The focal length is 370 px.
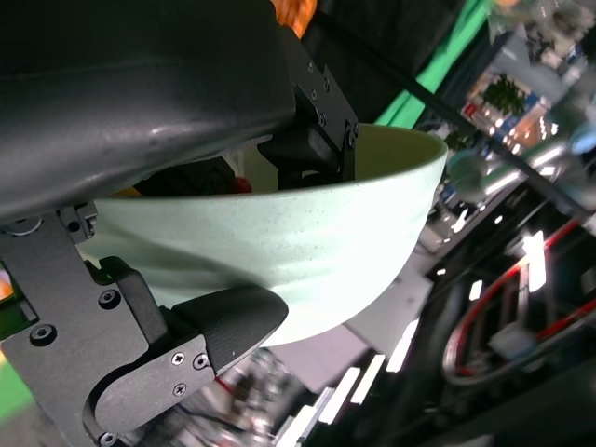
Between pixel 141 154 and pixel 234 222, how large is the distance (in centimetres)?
4.8

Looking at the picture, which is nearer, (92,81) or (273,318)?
(92,81)

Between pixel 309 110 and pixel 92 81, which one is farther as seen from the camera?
pixel 309 110

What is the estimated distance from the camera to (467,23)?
67.7cm

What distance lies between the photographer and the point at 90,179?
6.2 cm

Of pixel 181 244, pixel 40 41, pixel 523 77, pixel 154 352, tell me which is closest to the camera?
pixel 40 41

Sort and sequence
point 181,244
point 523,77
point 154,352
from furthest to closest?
1. point 523,77
2. point 181,244
3. point 154,352

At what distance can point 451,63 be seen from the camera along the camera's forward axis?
2.557 feet

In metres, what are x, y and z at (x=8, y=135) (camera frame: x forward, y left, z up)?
(0.051, 0.042, 0.013)

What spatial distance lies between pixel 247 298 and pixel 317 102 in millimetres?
70

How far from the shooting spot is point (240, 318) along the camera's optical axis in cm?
11.5

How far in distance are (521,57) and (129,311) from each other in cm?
127.4

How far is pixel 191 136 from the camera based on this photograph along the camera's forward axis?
0.238 feet

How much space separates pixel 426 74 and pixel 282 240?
69.9cm

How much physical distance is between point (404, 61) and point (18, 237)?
704 mm

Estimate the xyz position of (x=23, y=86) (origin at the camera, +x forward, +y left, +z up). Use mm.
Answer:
(52, 40, 20)

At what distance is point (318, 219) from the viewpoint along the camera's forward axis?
11.9 centimetres

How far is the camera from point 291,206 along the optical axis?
11.3 cm

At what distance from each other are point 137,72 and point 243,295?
76 millimetres

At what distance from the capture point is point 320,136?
13.1 centimetres

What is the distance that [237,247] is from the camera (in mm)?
117

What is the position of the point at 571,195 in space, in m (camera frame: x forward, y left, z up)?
(0.644, -0.476, 0.053)
